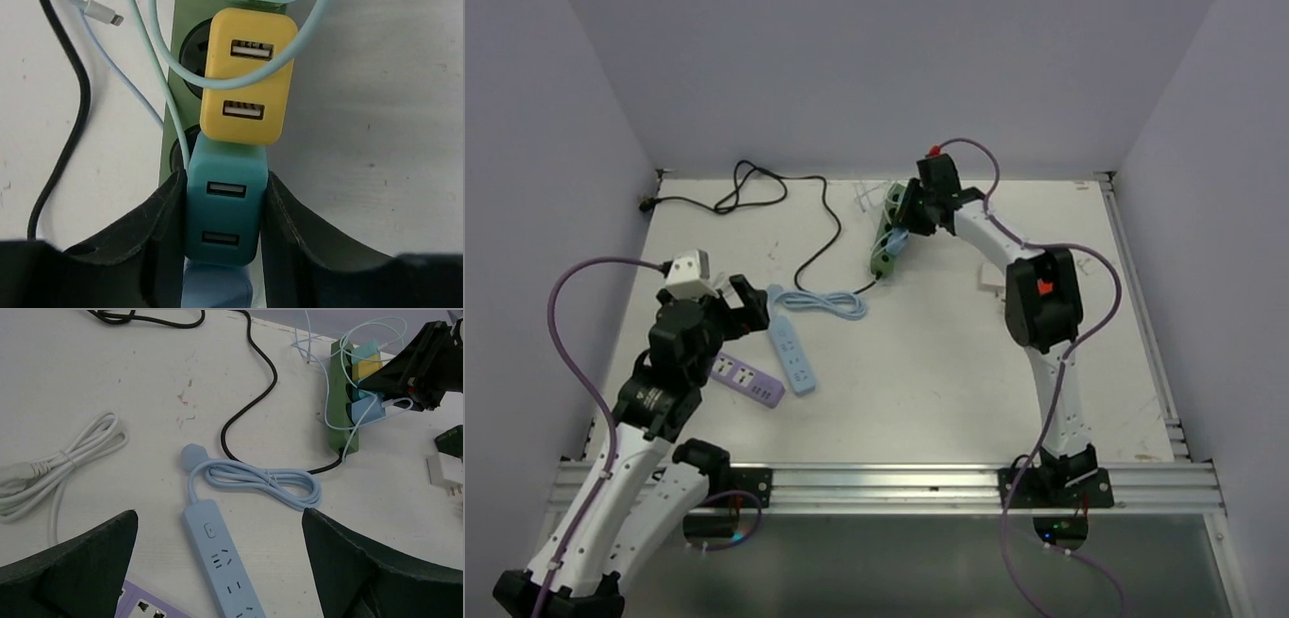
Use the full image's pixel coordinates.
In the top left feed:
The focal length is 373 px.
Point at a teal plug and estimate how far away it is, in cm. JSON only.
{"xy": [220, 217], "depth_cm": 12.8}
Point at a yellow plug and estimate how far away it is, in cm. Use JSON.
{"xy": [248, 89], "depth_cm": 12.4}
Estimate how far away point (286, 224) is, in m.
0.091
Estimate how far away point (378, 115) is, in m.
0.183
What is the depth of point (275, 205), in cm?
10.5
